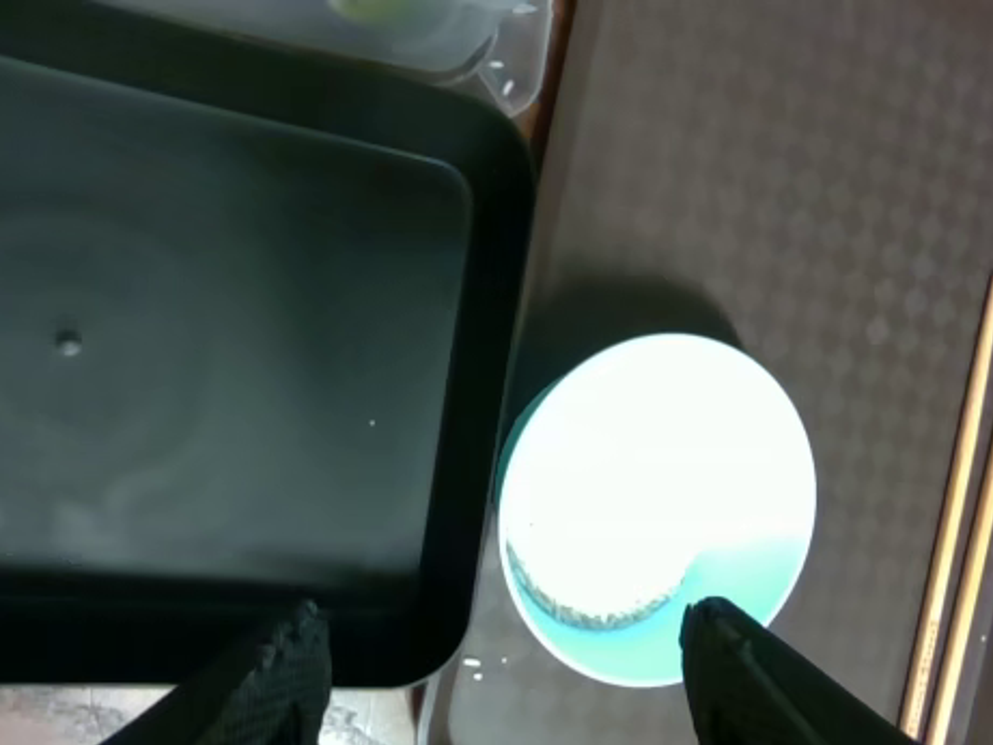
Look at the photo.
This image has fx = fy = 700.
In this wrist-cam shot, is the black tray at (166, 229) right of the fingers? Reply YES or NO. NO
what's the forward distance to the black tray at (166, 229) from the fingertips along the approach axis 6.1 in
